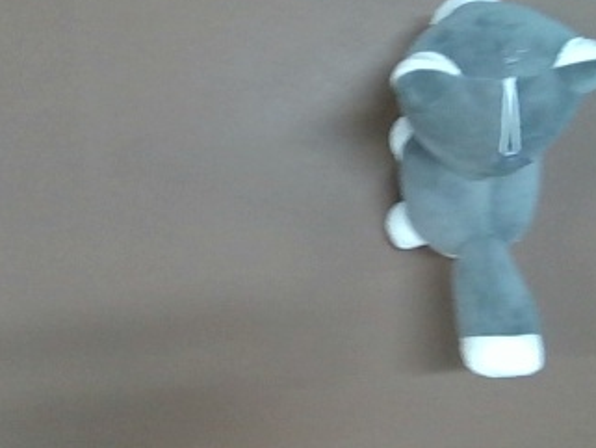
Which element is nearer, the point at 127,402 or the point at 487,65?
the point at 487,65

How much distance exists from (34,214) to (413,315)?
1.085ft

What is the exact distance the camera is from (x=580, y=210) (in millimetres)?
610

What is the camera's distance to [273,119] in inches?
23.54

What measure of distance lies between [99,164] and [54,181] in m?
0.041

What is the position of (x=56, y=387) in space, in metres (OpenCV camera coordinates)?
(-0.208, 0.141, 0.605)

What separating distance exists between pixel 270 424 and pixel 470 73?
1.100 ft

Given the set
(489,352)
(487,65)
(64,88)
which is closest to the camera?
(487,65)

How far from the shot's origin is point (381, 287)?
0.609 meters

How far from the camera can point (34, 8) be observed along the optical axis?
585 millimetres

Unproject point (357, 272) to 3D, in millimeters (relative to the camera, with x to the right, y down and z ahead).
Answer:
(48, 40, 608)

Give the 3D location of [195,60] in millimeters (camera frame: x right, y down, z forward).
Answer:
(-86, -137, 593)

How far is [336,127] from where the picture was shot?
1.968 ft

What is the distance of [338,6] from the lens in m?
0.594

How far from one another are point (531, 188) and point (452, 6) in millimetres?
140

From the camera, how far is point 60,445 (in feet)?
1.995

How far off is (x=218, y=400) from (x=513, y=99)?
0.341m

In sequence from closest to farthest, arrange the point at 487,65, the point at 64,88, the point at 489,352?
1. the point at 487,65
2. the point at 489,352
3. the point at 64,88

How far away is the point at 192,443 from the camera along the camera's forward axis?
612mm

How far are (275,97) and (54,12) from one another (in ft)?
0.655

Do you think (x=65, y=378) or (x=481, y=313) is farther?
(x=65, y=378)

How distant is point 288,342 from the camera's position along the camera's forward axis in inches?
24.01

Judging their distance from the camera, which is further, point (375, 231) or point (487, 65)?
point (375, 231)
